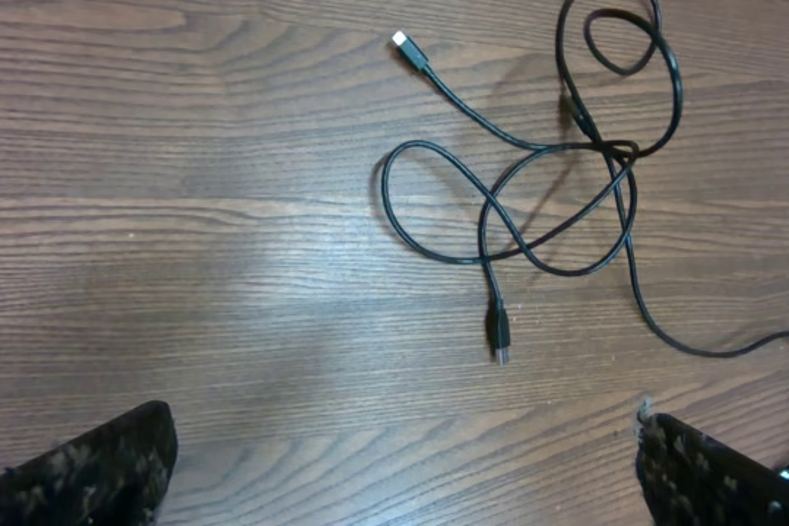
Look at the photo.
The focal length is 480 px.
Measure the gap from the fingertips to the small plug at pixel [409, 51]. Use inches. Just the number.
12.2
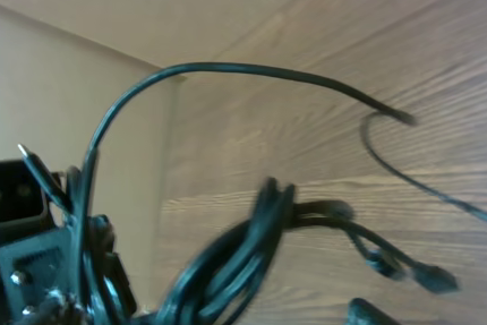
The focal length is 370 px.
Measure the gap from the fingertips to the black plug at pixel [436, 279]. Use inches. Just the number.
15.2
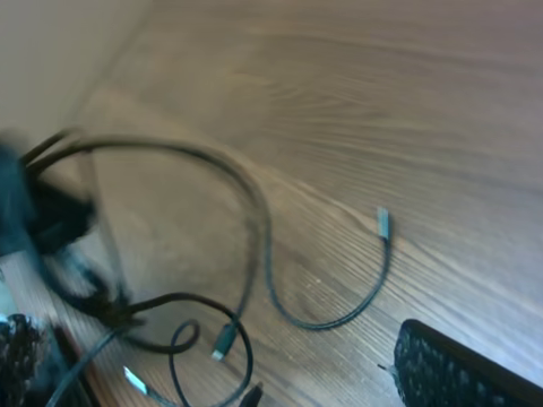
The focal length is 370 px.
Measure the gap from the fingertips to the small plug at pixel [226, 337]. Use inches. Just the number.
13.0
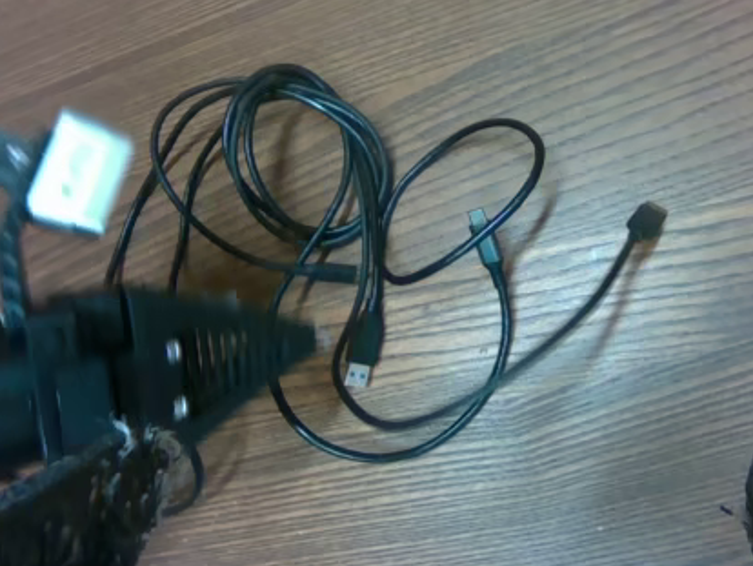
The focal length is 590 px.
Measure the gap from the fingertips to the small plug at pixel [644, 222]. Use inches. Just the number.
9.3
